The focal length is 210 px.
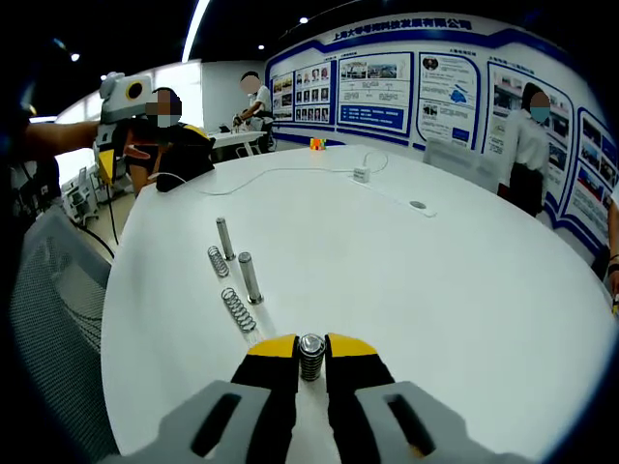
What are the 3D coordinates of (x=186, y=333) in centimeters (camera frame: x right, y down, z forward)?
(-12.2, 9.0, 15.3)

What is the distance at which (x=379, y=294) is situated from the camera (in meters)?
0.205

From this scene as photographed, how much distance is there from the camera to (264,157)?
0.771m

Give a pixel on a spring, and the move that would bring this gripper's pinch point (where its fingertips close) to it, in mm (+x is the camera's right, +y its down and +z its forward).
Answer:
(309, 359), offset (-6, 6, -24)

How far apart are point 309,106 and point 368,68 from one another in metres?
1.389

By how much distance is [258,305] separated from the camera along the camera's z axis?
0.625 feet

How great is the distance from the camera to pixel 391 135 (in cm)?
203.7

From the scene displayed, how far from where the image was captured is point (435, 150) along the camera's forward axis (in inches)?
31.70

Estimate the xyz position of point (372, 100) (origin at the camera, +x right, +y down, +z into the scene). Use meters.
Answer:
(0.730, -1.699, 1.989)

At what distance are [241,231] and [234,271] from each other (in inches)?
3.55

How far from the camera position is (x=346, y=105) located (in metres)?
2.342

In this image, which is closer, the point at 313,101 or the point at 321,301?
the point at 321,301

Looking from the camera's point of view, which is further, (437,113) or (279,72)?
(279,72)

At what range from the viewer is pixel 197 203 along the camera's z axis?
40.0 cm

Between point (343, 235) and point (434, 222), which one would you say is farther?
point (434, 222)

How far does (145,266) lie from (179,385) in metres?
0.196

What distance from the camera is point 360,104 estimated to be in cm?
216.6

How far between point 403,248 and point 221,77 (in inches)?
197.55
